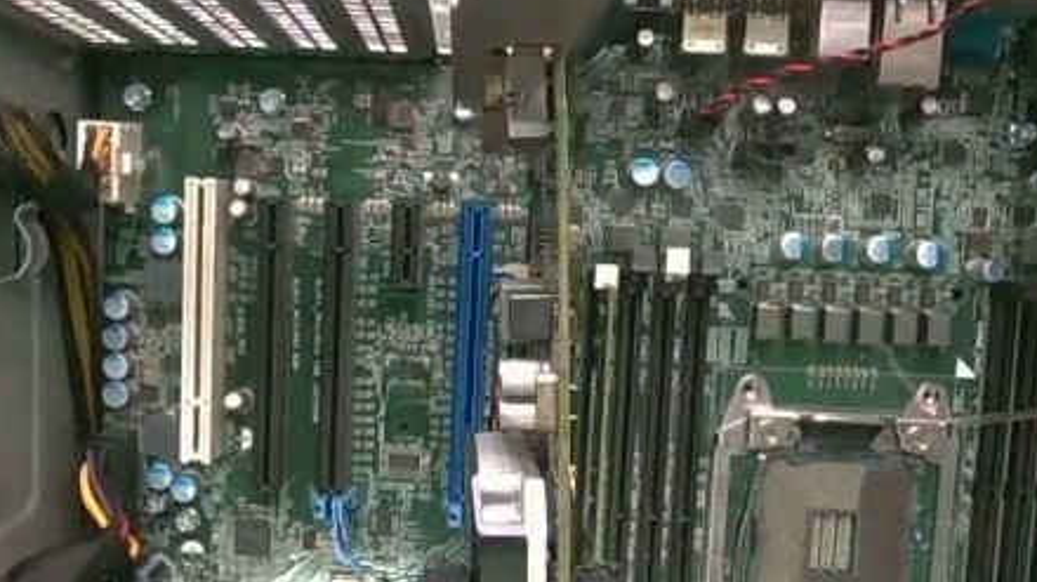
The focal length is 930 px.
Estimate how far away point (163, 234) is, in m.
0.280
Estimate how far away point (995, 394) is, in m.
0.284
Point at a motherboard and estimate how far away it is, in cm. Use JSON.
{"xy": [797, 253], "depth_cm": 27.8}
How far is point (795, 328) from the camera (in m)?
0.281
